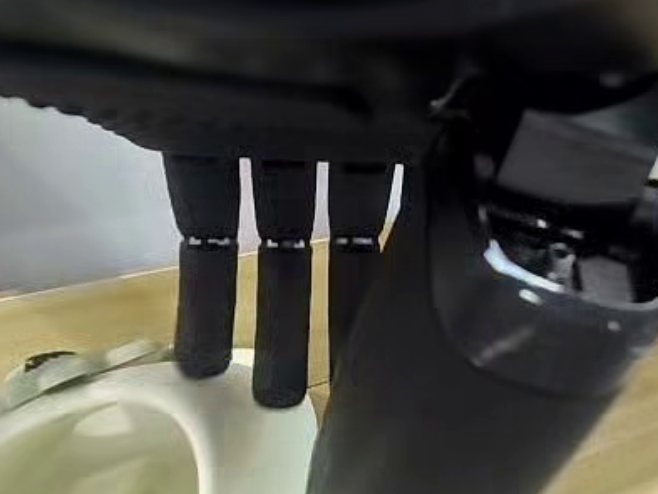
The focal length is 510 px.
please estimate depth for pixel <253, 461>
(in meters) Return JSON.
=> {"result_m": 0.146}
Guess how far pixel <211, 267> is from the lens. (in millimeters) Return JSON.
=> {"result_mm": 137}
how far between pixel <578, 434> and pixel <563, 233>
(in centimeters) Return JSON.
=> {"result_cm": 2.6}
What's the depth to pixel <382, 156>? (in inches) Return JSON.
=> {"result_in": 2.9}
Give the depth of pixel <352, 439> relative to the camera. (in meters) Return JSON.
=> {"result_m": 0.075}
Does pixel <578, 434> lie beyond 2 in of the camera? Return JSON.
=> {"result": true}
